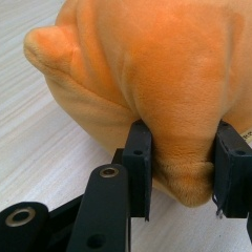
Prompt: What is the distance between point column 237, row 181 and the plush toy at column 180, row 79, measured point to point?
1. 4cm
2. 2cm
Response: 1

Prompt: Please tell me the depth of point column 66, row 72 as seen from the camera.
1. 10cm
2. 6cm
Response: 1

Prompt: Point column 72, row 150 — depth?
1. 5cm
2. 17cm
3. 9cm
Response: 2

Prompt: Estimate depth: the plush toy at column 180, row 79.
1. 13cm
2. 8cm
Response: 2

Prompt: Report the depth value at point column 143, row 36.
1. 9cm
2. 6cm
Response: 1

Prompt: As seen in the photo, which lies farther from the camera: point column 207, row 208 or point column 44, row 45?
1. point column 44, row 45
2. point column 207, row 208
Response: 2

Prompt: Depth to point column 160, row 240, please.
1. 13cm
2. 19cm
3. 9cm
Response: 1

